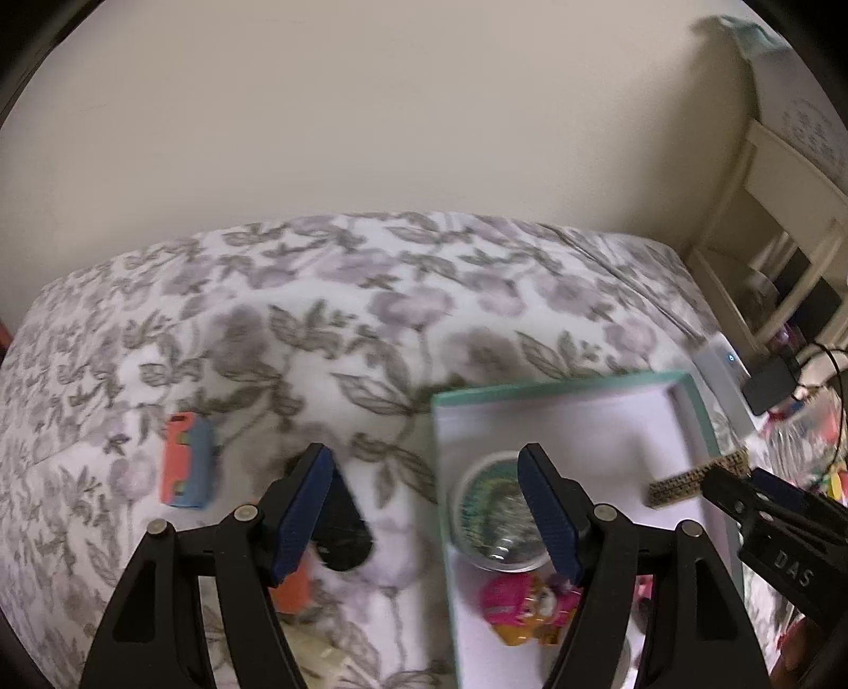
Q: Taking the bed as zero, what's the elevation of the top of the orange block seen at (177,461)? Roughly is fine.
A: about 2 centimetres
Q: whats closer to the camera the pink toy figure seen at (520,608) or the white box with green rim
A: the pink toy figure
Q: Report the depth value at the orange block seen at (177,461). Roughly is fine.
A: about 17 centimetres
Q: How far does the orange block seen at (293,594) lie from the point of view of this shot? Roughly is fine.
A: about 14 centimetres
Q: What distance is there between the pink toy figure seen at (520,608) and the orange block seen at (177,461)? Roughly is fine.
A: about 23 centimetres
